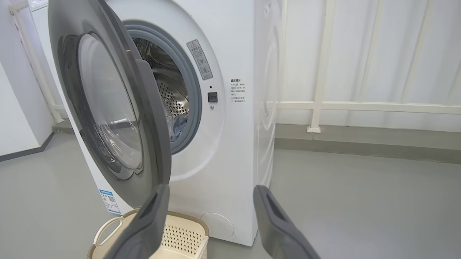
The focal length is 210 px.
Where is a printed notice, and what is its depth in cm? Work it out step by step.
Pixel: (194, 46)
Edges: (191, 41), (208, 78)
Apparent size = √((208 − 191)² + (78 − 41)²) = 41 px
True size ≈ 7.9 cm
Distance from the camera = focal length × true size / apparent size = 210 × 7.9 / 41 = 40.5 cm
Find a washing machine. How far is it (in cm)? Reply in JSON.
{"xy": [202, 124], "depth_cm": 51.0}
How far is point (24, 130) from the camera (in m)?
1.481
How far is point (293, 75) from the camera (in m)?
1.100
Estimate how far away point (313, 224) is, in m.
0.707
